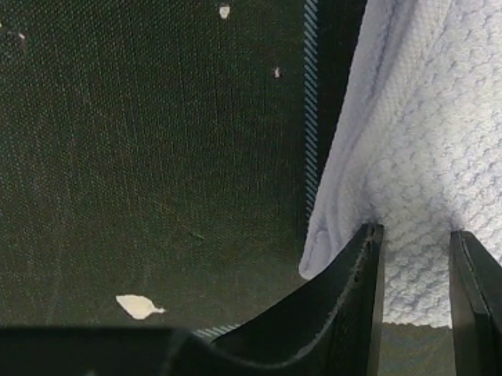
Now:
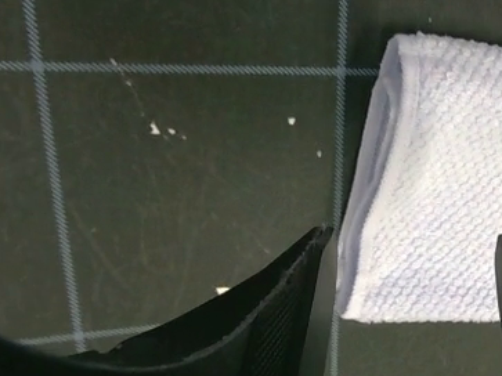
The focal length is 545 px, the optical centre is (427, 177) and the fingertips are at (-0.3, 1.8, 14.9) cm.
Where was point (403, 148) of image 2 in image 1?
[429, 37]
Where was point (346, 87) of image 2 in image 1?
out of view
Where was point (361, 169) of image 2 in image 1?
[356, 83]
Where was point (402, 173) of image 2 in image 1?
[422, 85]
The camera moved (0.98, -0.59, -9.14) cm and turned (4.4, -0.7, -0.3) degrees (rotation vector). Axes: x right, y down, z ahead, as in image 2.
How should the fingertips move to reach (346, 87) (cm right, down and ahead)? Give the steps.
Same point in image 1: out of view, so can't triangulate
Estimated depth ≈ 22.0 cm
Right of the camera = (x - centre x) * depth / focal length = (346 - 427) * 22.0 / 545 = -3.3 cm
Down from the camera = (y - centre y) * depth / focal length = (87 - 177) * 22.0 / 545 = -3.6 cm
From the fingertips = (right, down, depth) - fingertips = (-3.3, -3.6, 22.0) - (-0.3, 1.8, 14.9) = (-3.0, -5.4, 7.1) cm
Between the fingers? no
